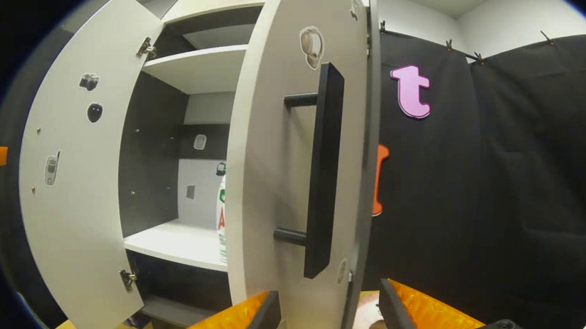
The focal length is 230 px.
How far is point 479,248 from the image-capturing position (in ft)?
2.16

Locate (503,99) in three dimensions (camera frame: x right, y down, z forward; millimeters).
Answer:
(904, -384, 635)

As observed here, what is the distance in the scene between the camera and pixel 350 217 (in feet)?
1.01

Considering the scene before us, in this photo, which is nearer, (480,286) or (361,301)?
(361,301)

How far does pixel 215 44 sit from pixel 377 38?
1.633ft

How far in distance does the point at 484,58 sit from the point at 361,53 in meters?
1.02

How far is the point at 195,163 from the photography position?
26.75 inches

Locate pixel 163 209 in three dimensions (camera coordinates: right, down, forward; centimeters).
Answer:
(-39.4, 13.5, 58.3)

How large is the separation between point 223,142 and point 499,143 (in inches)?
42.52

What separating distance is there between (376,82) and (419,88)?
2.116 ft

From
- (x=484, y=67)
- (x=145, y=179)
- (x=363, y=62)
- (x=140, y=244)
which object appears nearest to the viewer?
(x=363, y=62)

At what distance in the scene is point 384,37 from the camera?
2.795ft

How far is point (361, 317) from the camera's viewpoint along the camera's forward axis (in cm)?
45.9

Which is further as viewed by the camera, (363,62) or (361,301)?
(361,301)

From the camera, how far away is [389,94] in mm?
804

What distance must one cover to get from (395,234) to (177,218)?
78.8 centimetres

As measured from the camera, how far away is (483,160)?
726mm

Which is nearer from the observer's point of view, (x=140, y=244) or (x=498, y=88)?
(x=140, y=244)

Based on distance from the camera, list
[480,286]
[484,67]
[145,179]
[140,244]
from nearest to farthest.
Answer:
[140,244]
[145,179]
[480,286]
[484,67]

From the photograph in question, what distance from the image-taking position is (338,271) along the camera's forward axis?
0.908ft

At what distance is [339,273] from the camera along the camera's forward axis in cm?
28.4

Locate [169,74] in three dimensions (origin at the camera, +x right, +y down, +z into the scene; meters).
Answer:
(-0.337, -0.282, 0.496)

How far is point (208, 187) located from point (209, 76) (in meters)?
0.38
